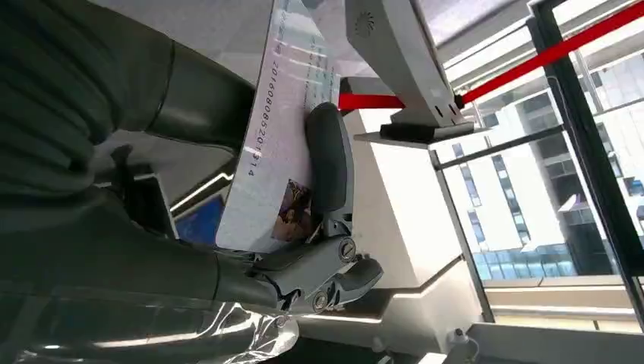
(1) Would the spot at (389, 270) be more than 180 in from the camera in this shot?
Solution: No.
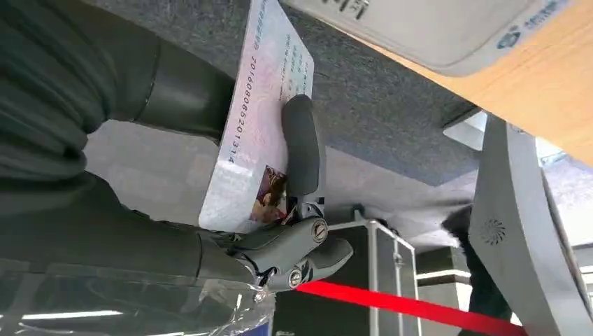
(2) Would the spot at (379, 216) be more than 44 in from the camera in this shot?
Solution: Yes.
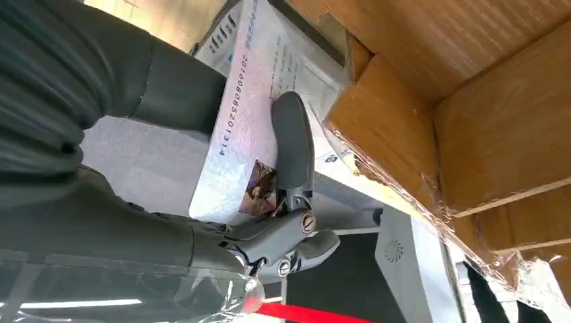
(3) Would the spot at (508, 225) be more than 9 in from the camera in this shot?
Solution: No.
